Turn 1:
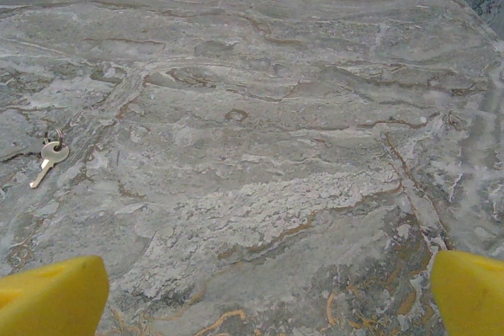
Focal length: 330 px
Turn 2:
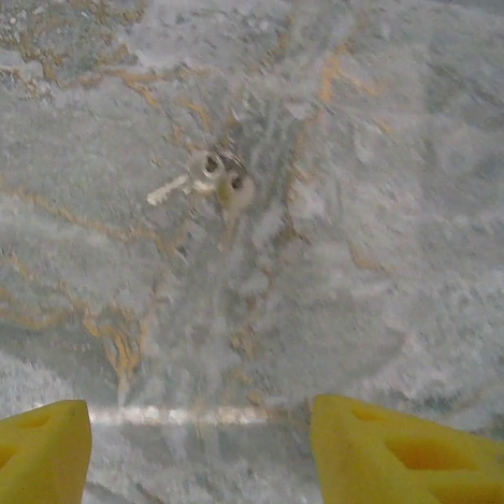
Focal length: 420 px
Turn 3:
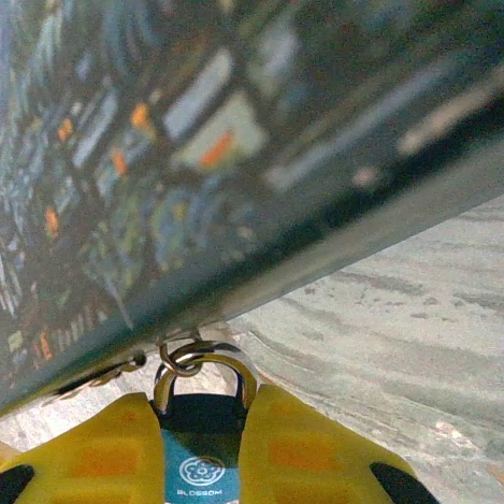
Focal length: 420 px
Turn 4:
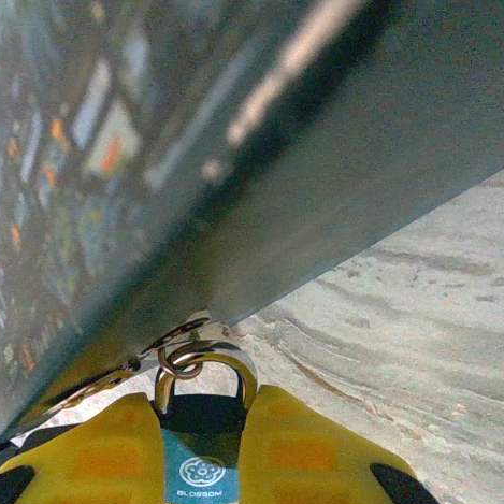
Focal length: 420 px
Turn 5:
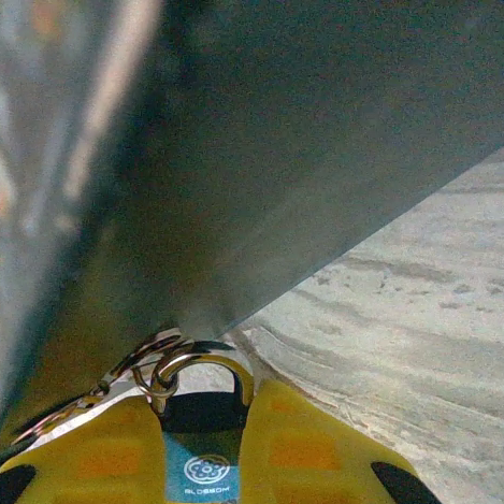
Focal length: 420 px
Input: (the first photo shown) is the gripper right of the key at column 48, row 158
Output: yes
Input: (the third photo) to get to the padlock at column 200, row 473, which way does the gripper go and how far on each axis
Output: The fingertips need to go 0.000 metres to the left, 0.009 metres down and 0.007 metres back.
